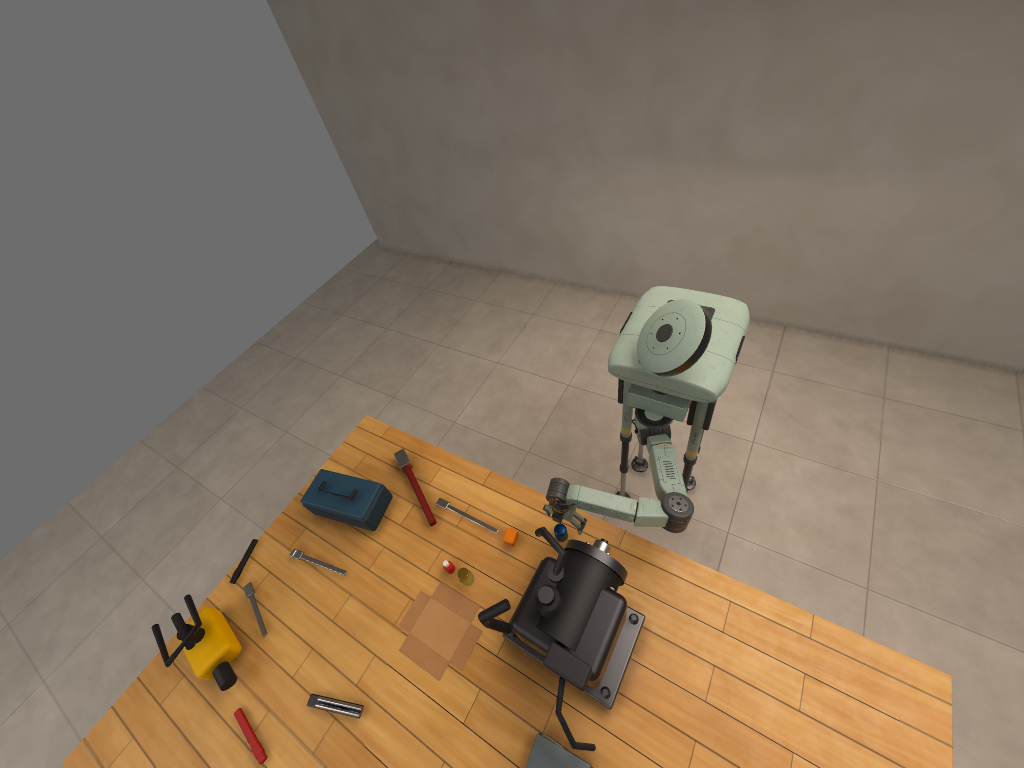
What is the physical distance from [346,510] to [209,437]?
7.903 ft

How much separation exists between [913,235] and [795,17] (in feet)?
4.173

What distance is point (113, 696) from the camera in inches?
89.48

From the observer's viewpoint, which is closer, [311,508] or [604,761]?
[604,761]

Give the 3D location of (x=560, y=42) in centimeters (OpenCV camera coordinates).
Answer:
(27.8, -195.7, 246.1)

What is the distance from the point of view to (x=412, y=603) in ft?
5.127

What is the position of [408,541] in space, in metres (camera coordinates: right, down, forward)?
(-0.415, 0.631, 1.721)

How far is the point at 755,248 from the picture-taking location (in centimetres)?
275.8

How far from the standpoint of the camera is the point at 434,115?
323.1 cm

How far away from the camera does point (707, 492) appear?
2.395 metres

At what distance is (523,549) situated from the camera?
63.66 inches

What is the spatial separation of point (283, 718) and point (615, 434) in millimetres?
2088

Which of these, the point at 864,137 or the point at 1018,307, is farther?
the point at 1018,307

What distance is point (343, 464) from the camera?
2026 mm

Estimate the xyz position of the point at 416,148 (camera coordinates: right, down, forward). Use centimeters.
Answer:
(-78.9, -194.5, 354.6)

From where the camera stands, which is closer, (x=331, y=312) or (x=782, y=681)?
(x=782, y=681)

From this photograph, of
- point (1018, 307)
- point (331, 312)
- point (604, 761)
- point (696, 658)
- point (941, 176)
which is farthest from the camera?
point (331, 312)

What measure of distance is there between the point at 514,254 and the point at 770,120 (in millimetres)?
2110

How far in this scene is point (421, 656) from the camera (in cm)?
144.7

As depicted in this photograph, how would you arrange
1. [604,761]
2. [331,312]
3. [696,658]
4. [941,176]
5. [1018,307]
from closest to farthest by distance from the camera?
[604,761] → [696,658] → [941,176] → [1018,307] → [331,312]

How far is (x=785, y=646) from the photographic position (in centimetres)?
128.9

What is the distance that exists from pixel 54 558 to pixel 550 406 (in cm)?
352.3

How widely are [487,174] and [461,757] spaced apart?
3.469 meters
